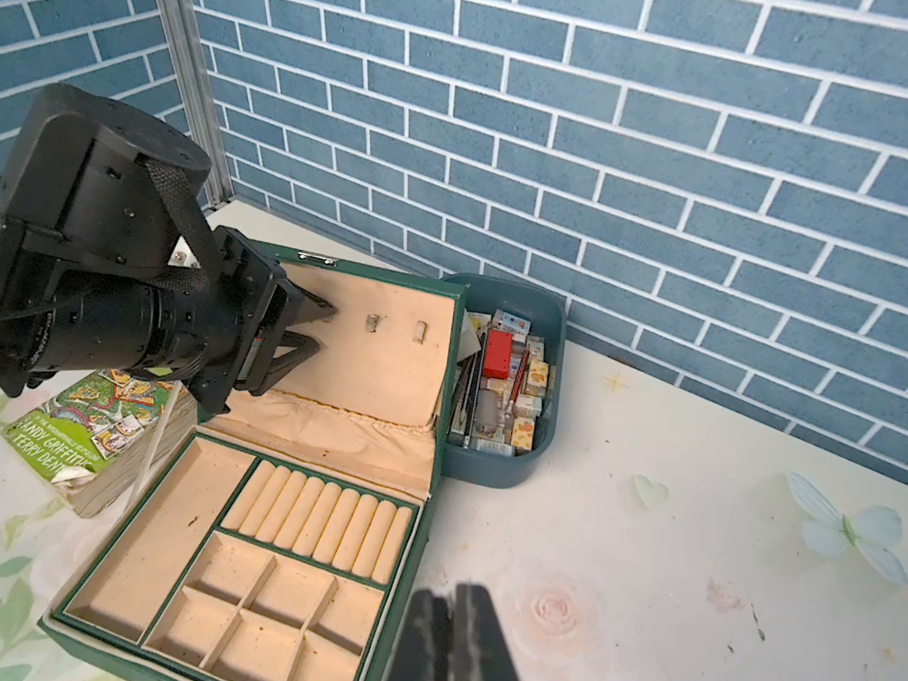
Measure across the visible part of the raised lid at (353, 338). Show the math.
Real size ≈ 18.3 cm
Edges: (315, 464), (376, 268)
Size in pixels = √((376 − 315)² + (464 − 268)²) = 205 px
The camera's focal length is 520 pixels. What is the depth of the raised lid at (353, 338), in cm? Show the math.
Depth = focal length × real size ÷ size in pixels = 520 × 18.3 ÷ 205 = 46.4 cm
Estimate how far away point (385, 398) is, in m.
0.450
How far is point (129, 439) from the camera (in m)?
0.496
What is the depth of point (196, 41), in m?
0.775
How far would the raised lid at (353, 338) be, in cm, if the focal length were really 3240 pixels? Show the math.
Depth = focal length × real size ÷ size in pixels = 3240 × 18.3 ÷ 205 = 289.2 cm
